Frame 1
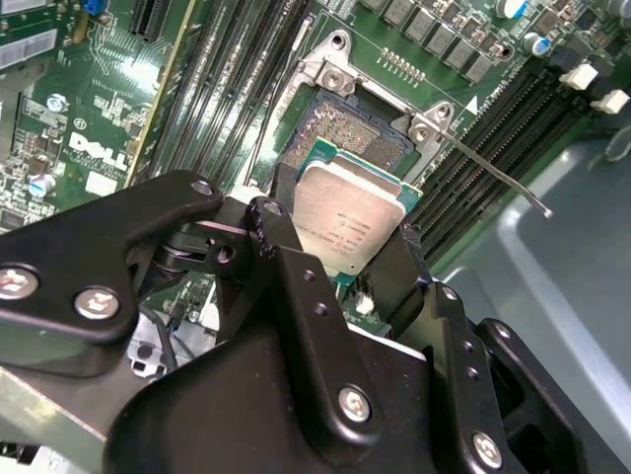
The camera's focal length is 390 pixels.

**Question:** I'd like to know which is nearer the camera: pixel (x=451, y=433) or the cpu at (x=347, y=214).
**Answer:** Pixel (x=451, y=433)

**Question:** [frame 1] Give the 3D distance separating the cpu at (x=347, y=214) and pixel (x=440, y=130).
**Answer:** 6.4 cm

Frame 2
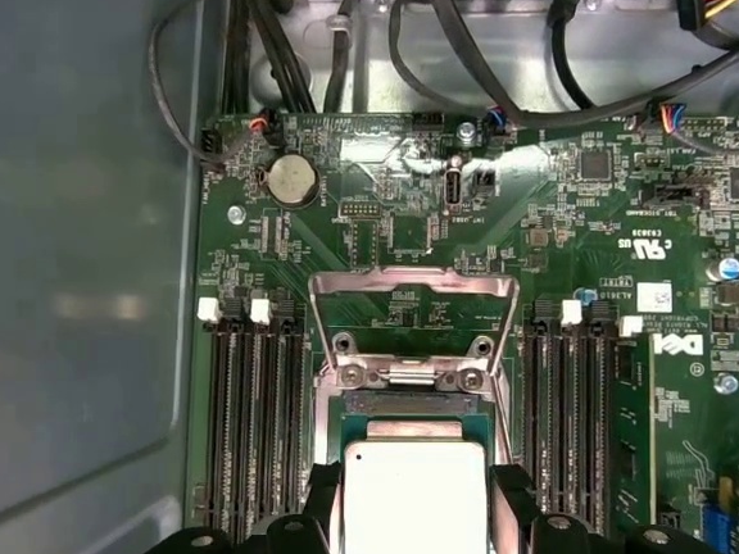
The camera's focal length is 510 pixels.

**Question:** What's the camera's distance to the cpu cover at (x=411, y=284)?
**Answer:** 20.3 cm

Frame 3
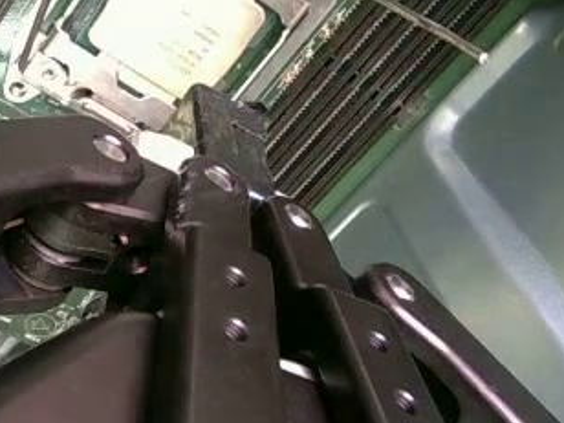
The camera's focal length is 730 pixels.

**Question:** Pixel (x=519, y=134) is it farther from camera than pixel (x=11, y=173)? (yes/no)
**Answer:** Yes

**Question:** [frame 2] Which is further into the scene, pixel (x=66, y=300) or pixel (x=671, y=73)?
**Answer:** Pixel (x=671, y=73)

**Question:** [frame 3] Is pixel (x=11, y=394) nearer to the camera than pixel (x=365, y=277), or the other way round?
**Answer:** Pixel (x=11, y=394)

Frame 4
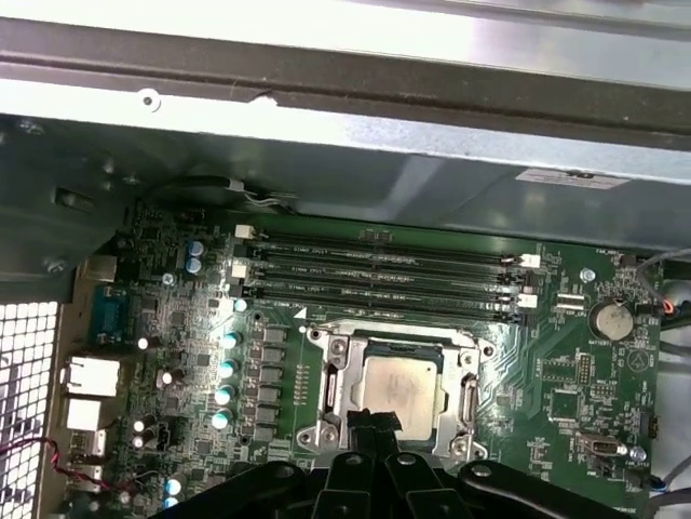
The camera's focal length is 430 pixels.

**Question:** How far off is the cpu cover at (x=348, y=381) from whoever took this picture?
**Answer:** 22.3 cm

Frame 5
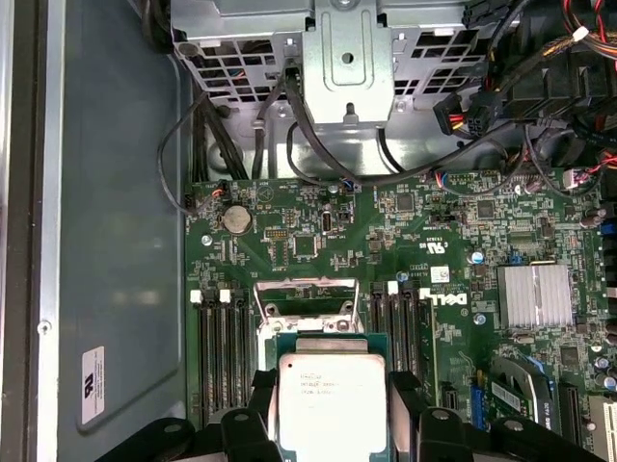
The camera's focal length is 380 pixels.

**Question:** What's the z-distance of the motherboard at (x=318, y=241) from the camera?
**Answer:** 27.9 cm

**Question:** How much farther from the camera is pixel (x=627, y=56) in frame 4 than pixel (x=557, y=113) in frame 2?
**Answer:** 6.9 cm

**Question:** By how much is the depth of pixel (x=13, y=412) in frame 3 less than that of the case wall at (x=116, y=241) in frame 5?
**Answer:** 12.0 cm

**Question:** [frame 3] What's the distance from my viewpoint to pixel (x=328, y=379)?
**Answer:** 9.5 cm

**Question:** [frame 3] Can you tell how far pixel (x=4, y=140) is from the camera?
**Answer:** 9.7 cm

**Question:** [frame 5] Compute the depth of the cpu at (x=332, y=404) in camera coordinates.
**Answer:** 14.7 cm

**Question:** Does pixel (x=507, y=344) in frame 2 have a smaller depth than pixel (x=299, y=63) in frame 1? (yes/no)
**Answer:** No

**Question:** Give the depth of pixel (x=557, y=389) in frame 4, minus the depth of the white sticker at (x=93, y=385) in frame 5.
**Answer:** 6.5 cm

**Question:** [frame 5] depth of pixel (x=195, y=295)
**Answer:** 26.0 cm

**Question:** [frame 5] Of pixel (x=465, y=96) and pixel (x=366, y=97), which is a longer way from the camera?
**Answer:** Pixel (x=465, y=96)

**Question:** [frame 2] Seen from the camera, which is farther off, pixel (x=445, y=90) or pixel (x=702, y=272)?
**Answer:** Pixel (x=445, y=90)

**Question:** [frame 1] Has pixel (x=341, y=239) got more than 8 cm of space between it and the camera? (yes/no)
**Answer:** Yes

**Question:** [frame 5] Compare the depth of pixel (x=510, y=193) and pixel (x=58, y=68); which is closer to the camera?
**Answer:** Pixel (x=58, y=68)

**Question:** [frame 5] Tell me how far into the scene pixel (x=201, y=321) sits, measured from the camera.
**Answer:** 27.3 cm

